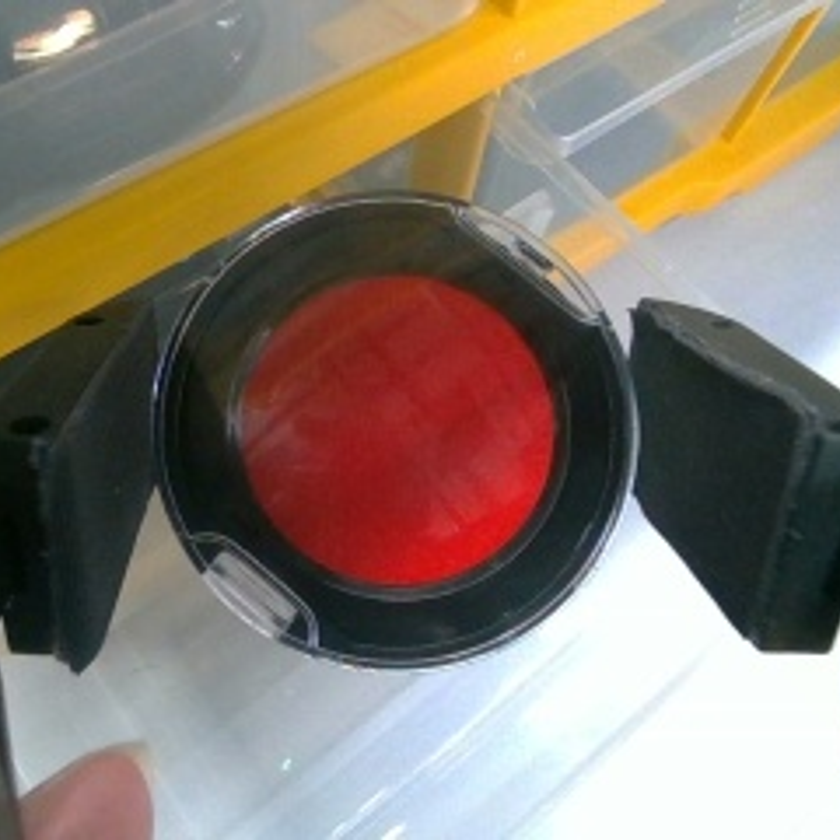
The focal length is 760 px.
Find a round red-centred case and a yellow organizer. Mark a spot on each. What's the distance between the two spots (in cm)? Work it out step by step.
Round red-centred case: at (397, 432), depth ≈ 8.9 cm
Yellow organizer: at (127, 194), depth ≈ 10.5 cm
Gap in the image plane ≈ 4.9 cm
Depth gap = 10.5 - 8.9 = 1.6 cm
Distance = √(gap in the image plane² + depth gap²) = √(4.9² + 1.6²) = 5.2 cm
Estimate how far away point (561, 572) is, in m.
0.087
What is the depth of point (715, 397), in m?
0.087
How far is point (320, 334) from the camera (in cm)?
9.0
